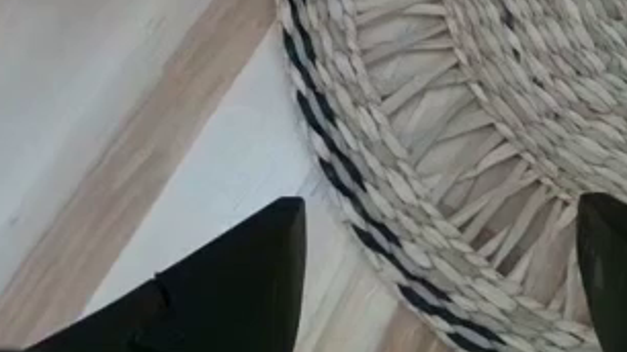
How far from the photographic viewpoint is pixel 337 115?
246 millimetres

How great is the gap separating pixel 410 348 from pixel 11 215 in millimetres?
153

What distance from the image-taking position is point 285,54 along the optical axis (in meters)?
0.25

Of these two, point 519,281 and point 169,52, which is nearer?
point 519,281

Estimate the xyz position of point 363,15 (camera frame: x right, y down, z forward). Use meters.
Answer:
(0.020, -0.062, 0.251)

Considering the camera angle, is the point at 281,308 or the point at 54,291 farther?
the point at 54,291

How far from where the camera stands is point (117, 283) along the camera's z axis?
24.9 cm

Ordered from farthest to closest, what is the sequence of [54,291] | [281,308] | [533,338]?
[54,291]
[533,338]
[281,308]

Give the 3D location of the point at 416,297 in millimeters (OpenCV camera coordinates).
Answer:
(37, 42, 236)

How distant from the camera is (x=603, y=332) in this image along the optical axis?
0.313 feet

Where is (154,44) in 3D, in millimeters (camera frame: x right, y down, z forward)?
(-61, -52, 262)

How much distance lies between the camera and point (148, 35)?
0.26 meters

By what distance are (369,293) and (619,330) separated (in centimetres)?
15.3

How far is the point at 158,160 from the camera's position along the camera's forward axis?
0.835 feet

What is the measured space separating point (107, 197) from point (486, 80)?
14.7cm

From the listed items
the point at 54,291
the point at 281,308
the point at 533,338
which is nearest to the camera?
the point at 281,308

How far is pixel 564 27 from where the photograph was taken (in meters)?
0.24

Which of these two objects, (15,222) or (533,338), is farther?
(15,222)

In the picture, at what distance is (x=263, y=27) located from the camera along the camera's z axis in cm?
25.7

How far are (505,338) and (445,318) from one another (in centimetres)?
2.2

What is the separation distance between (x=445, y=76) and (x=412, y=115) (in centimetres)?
2.0

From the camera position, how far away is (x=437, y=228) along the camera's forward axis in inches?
9.31

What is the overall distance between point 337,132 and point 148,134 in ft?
0.23
